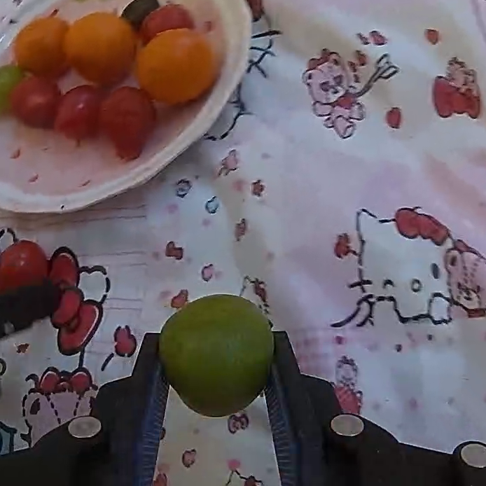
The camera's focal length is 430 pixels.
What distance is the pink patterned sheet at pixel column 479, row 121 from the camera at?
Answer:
~0.172 m
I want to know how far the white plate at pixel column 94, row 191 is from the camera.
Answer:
~0.203 m
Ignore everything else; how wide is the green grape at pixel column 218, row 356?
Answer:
~0.030 m
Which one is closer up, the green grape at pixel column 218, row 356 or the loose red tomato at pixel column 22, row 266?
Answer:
the green grape
